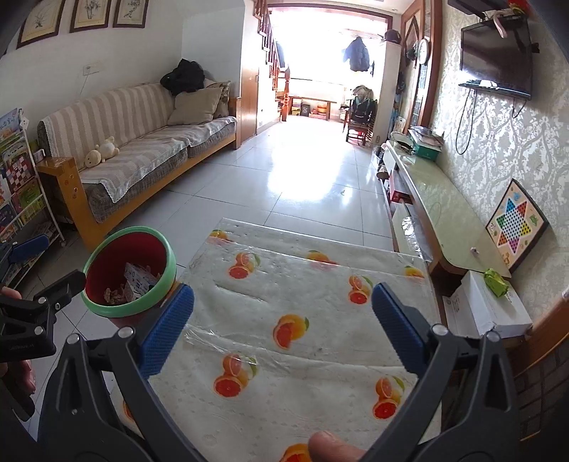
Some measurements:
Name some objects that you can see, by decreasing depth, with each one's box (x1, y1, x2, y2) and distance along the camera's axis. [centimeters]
black jacket: [344, 37, 370, 71]; 284.8 cm
beige cushion: [207, 81, 231, 119]; 191.7 cm
beige cushion: [168, 88, 223, 125]; 172.1 cm
black jacket: [160, 59, 205, 97]; 166.8 cm
beige plush toy: [96, 136, 119, 162]; 104.7 cm
white cardboard box: [124, 263, 158, 296]; 38.9 cm

